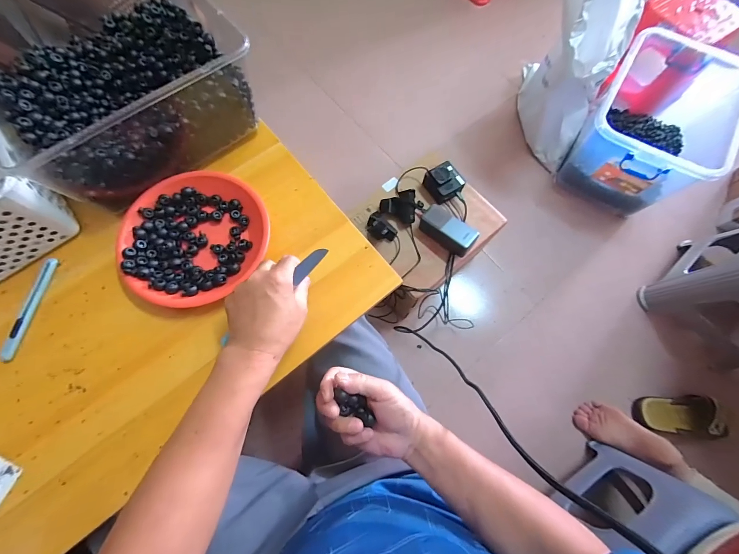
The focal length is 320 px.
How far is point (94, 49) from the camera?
456 millimetres

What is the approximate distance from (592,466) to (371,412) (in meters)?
0.731

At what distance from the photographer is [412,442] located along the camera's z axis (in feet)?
1.166

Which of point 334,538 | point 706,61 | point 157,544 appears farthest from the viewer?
point 706,61

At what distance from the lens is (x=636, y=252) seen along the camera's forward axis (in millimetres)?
1013

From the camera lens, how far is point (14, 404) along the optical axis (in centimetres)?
37.5

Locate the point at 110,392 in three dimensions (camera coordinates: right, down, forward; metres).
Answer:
(-0.319, 0.142, 0.387)

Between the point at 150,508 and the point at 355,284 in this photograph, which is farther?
the point at 355,284

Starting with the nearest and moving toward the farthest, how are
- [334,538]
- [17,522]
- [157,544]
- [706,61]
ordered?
[157,544]
[334,538]
[17,522]
[706,61]

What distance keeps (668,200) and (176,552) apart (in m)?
1.443

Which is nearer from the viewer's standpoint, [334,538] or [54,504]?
[334,538]

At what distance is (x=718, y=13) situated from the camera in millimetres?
1061

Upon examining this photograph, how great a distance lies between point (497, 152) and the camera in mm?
1134

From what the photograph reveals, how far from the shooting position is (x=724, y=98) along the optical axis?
1021 millimetres

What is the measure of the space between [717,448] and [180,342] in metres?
1.350

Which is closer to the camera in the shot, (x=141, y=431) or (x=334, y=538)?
(x=334, y=538)

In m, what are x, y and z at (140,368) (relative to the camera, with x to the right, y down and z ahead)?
(-0.289, 0.115, 0.398)

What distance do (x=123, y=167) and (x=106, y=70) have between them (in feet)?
0.601

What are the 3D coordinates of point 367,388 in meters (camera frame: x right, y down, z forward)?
(-0.002, 0.123, 0.348)

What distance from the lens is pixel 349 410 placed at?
362mm

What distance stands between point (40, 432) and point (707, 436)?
4.739 ft

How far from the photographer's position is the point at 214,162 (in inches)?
19.43

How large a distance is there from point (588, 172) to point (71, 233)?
4.101ft
